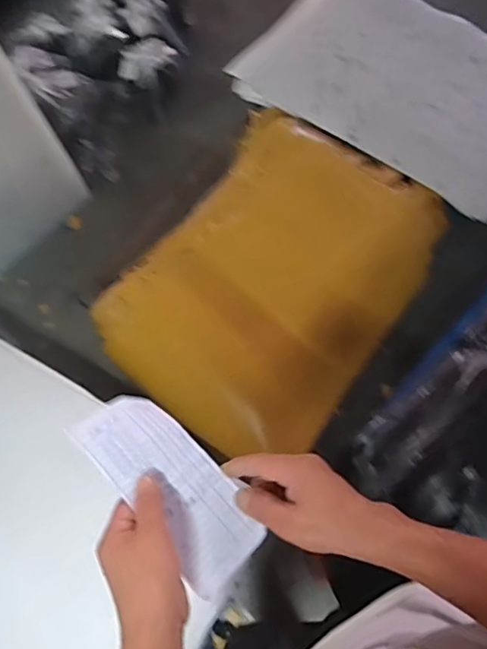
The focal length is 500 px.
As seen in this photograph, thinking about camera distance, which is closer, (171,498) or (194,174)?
(171,498)

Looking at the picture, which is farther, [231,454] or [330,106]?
[330,106]

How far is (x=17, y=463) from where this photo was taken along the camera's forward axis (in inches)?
48.85

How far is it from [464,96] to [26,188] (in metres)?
1.43

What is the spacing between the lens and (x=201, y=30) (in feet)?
6.81

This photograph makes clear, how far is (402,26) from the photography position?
1641 mm

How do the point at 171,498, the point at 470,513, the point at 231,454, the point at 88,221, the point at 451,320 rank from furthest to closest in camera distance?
the point at 88,221
the point at 451,320
the point at 231,454
the point at 470,513
the point at 171,498

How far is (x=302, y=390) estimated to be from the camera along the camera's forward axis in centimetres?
137.1

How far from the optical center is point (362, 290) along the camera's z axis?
4.706 ft

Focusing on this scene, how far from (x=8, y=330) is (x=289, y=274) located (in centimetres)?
81.8

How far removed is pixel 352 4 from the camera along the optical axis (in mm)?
1726

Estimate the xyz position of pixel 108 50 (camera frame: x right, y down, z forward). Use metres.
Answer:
(-0.469, -0.952, 1.710)

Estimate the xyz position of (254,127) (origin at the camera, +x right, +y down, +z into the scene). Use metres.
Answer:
(0.040, -0.683, 1.693)

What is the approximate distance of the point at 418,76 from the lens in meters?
1.62

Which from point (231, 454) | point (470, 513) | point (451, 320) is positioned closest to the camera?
point (470, 513)

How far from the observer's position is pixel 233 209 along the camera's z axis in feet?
4.80

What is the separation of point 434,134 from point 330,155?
1.051 feet

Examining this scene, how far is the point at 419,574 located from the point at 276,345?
924mm

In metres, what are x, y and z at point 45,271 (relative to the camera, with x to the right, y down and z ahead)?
(-0.672, -0.184, 1.750)

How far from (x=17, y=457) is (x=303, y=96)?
4.468 feet

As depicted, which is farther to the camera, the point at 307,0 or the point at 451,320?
the point at 307,0

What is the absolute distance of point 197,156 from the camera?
5.269 ft

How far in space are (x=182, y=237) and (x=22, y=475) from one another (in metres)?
0.74
